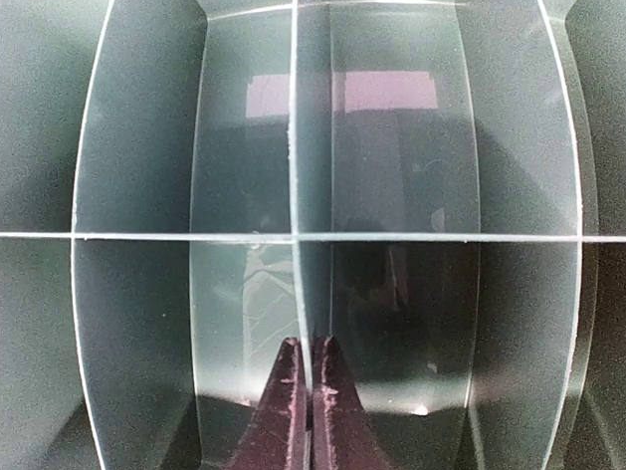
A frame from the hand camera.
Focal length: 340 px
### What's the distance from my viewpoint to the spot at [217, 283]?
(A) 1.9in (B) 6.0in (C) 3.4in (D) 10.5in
(B)

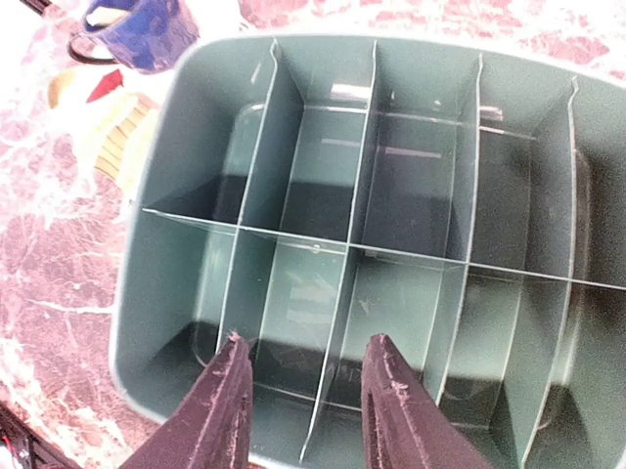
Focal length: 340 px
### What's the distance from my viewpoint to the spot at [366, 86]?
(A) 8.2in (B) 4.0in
(A)

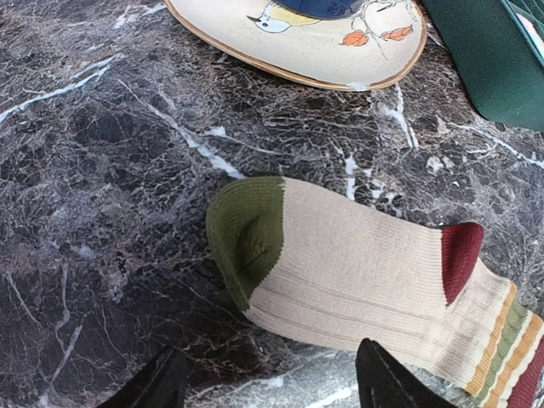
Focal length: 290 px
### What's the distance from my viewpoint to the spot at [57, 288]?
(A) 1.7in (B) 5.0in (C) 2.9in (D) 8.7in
(B)

